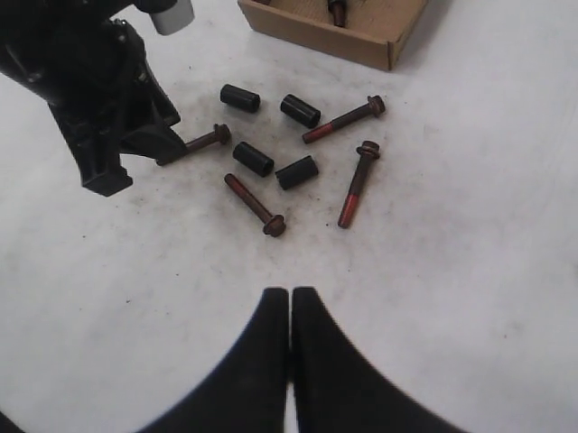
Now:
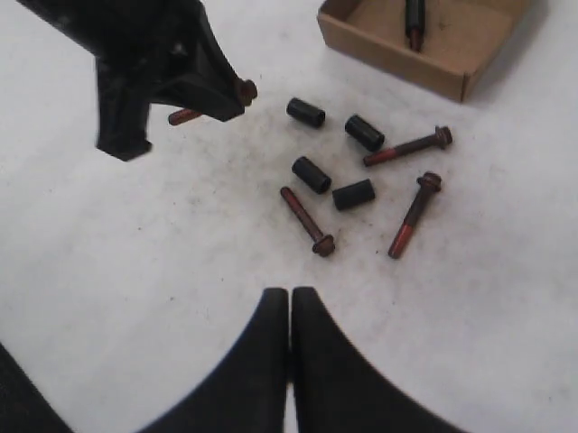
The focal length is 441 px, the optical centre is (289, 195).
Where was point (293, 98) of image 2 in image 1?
[226, 85]
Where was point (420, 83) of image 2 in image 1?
[348, 56]
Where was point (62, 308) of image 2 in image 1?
[11, 332]
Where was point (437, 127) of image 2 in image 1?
[369, 97]
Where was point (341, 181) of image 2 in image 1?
[283, 161]
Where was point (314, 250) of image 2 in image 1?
[265, 232]
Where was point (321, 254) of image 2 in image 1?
[273, 235]
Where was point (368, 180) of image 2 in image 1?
[309, 157]
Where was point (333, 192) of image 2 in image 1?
[277, 173]
